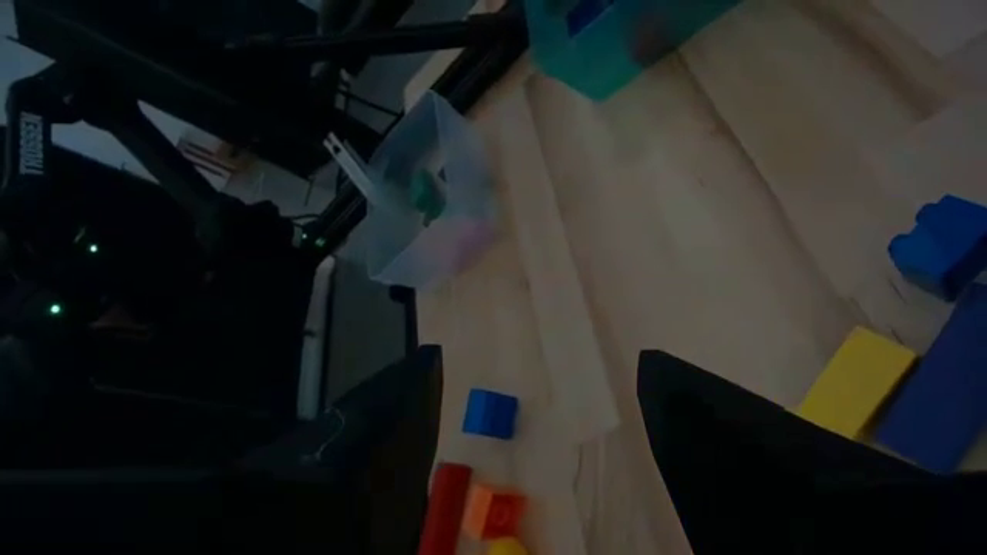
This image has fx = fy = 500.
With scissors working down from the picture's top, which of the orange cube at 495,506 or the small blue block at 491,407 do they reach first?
the small blue block

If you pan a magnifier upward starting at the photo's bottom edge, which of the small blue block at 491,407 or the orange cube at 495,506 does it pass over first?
the orange cube

